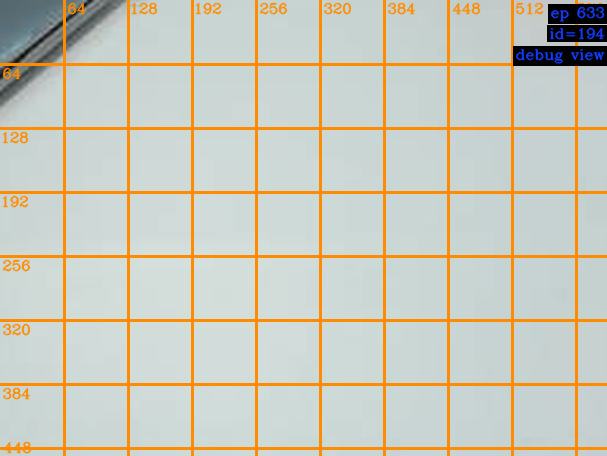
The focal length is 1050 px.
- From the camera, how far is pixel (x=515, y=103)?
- 43 cm.
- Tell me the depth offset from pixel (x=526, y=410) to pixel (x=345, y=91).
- 14 cm.
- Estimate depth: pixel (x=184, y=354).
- 31 cm.
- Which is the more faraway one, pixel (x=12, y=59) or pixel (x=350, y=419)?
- Pixel (x=12, y=59).
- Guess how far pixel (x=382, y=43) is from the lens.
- 47 cm.
